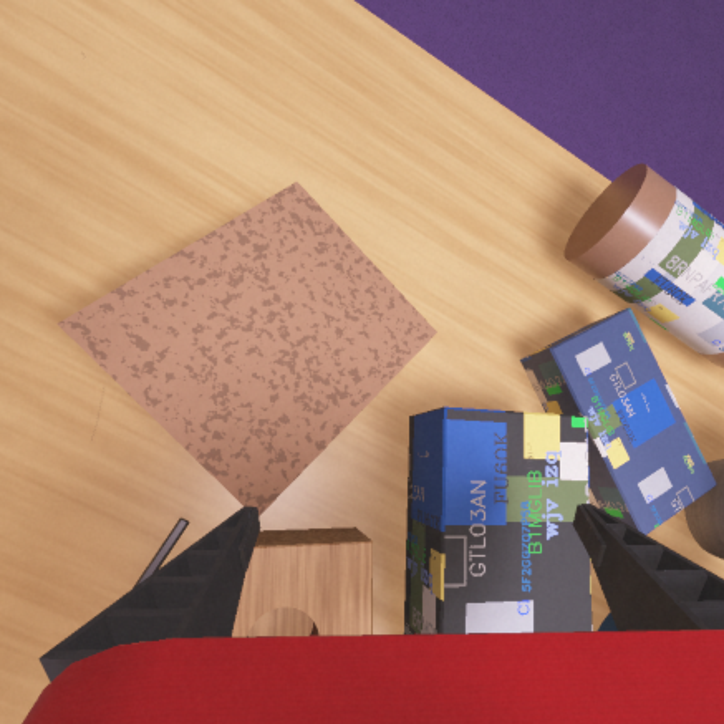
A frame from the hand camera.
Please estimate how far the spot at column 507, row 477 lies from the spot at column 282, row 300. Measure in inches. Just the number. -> 3.9
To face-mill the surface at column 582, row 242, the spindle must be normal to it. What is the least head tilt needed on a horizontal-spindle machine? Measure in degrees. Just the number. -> 0
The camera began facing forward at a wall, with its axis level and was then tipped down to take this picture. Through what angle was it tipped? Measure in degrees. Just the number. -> 74
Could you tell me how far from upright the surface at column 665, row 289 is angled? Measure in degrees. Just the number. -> 24
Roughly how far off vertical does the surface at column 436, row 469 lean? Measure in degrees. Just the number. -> 2
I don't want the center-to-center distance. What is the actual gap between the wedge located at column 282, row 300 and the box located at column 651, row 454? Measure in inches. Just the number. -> 1.5
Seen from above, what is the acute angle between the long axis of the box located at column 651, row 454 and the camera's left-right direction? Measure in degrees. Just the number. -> 63
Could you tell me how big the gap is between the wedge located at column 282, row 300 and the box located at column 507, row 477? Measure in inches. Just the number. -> 0.6
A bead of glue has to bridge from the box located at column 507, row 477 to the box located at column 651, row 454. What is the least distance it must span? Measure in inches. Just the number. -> 0.4
